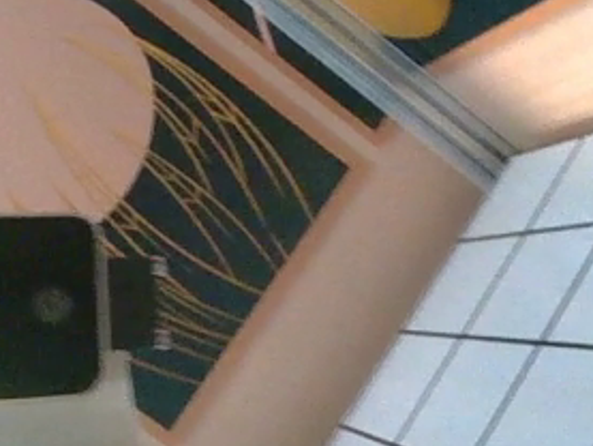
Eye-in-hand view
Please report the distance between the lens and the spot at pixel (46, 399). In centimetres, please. Approximately 18.2 centimetres
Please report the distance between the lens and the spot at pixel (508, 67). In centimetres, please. Approximately 75.8 centimetres
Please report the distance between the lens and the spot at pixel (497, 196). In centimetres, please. Approximately 80.0 centimetres
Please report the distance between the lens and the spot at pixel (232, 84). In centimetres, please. Approximately 81.1 centimetres
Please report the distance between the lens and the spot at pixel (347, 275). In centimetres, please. Approximately 82.8 centimetres
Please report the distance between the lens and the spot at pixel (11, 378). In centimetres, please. Approximately 18.0 centimetres
